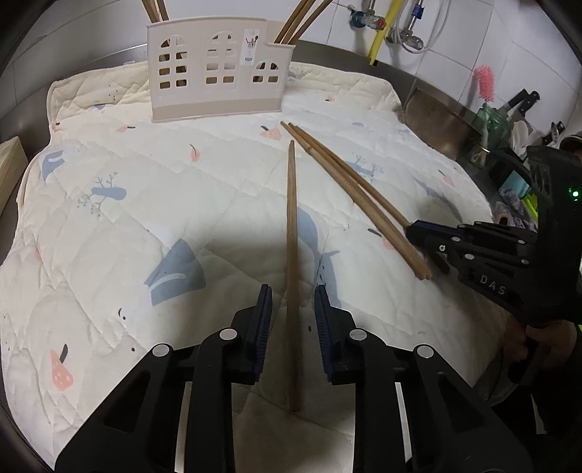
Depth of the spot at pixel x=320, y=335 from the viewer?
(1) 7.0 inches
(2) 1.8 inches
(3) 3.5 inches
(3) 3.5 inches
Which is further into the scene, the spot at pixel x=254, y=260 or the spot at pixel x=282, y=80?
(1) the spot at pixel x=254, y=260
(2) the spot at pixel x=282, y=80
(2) the spot at pixel x=282, y=80
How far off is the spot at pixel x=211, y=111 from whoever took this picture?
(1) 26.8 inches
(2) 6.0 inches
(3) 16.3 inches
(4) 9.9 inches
(4) 9.9 inches
